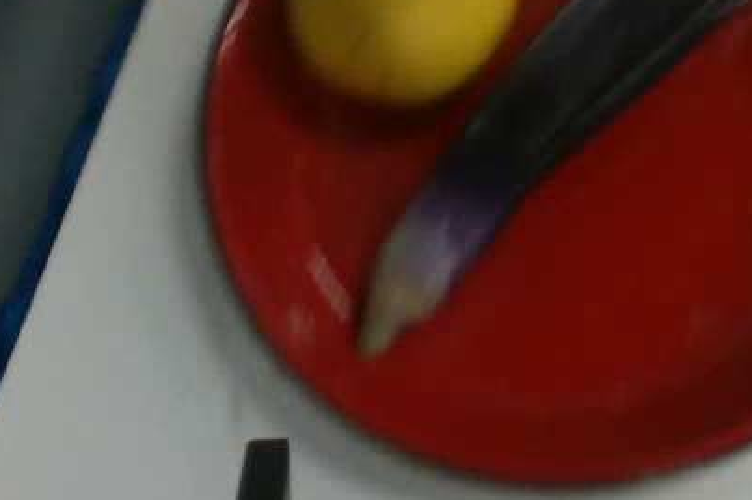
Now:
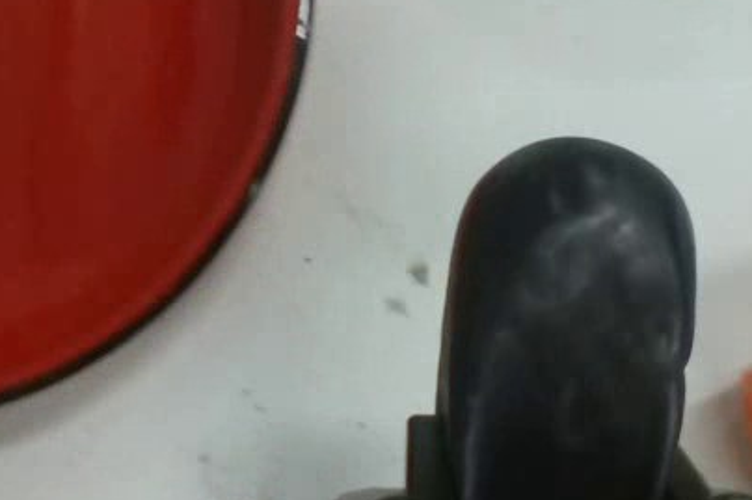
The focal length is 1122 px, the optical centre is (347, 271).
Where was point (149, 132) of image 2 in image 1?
[731, 271]
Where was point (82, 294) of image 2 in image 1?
[638, 396]
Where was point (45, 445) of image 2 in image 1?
out of view
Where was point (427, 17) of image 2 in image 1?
out of view
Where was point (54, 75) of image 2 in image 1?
[651, 196]
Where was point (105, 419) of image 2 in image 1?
out of view
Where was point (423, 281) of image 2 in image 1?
out of view
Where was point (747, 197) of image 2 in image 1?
out of view
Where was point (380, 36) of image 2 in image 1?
out of view
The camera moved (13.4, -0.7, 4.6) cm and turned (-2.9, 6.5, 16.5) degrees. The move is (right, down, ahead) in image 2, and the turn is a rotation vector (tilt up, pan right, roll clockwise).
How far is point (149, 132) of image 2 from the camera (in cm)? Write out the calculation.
Match in image 1: (731, 271)
Lens distortion: small
With the camera's turn undone = (731, 271) rotated by (2.9, -6.5, -16.5) degrees = (573, 127)
Shift in x = 573 - 149 = 424 px
Pixels from centre = 573 - 347 = 226 px
Depth = (focal length * move right - pixels from centre * move ahead) / shift = (1122 * 13.4 - 226 * 4.6) / 424 = (15034.8 - 1039.6) / 424 = 13995.2 / 424 = 33.0 cm
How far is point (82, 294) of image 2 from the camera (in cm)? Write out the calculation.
Match in image 1: (638, 396)
Lens distortion: small
With the camera's turn undone = (638, 396) rotated by (2.9, -6.5, -16.5) degrees = (521, 270)
Shift in x = 521 - 82 = 439 px
Pixels from centre = 521 - 347 = 174 px
Depth = (focal length * move right - pixels from centre * move ahead) / shift = (1122 * 13.4 - 174 * 4.6) / 439 = (15034.8 - 800.4) / 439 = 14234.4 / 439 = 32.4 cm
